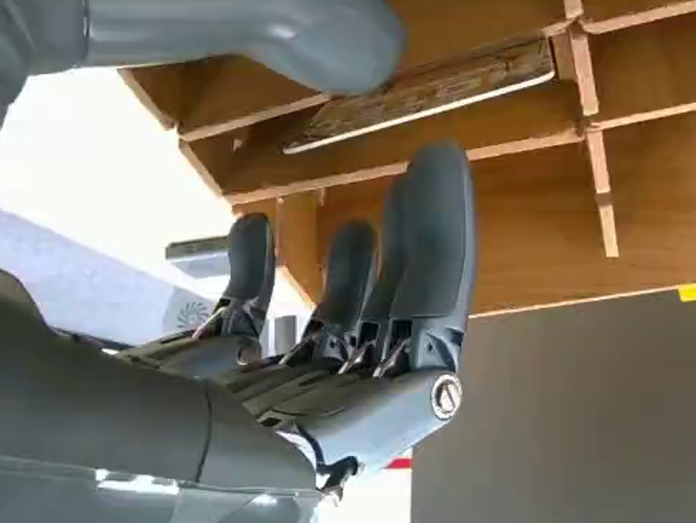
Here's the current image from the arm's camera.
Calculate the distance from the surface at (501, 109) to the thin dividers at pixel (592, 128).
24 millimeters
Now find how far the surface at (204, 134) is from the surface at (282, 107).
23 millimeters
